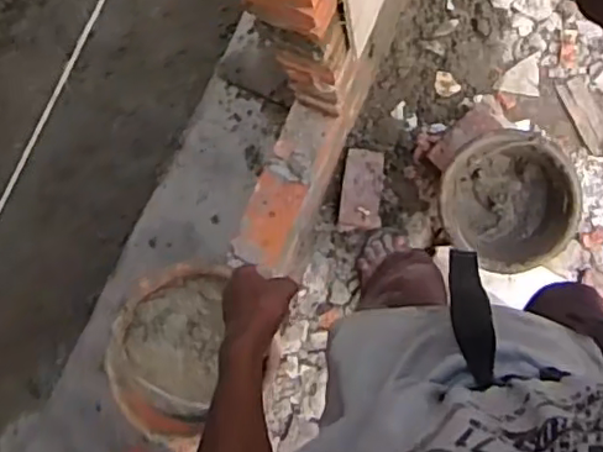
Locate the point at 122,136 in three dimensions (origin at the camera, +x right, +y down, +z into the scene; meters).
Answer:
(-0.488, -0.251, 1.987)

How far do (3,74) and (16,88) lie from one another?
0.060 meters

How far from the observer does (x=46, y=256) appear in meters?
2.169

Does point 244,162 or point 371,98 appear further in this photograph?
point 244,162

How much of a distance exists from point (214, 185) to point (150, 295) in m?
0.912

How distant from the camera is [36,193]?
2.192m

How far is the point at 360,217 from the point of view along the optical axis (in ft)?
4.764

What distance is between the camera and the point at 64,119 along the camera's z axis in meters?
2.166

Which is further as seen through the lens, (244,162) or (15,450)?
(15,450)

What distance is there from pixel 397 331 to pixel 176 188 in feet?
4.791

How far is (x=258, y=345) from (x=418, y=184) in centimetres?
84.8

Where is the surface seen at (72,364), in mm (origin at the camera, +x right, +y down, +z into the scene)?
(-633, 376, 2121)

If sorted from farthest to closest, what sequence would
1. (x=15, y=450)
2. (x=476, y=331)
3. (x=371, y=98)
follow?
(x=15, y=450), (x=371, y=98), (x=476, y=331)

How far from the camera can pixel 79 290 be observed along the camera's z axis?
6.953 feet

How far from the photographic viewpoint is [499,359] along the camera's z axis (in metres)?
0.541

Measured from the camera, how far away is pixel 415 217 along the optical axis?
1.499m

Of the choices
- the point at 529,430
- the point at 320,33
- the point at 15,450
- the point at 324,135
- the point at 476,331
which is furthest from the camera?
the point at 15,450

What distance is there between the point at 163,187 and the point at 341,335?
145.6 cm

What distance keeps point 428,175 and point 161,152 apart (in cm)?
86.9

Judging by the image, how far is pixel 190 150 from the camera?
2.012 metres

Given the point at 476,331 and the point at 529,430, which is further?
the point at 476,331

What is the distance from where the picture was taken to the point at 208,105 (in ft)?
6.498

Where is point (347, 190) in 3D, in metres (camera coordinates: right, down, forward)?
(0.096, -0.074, 1.455)
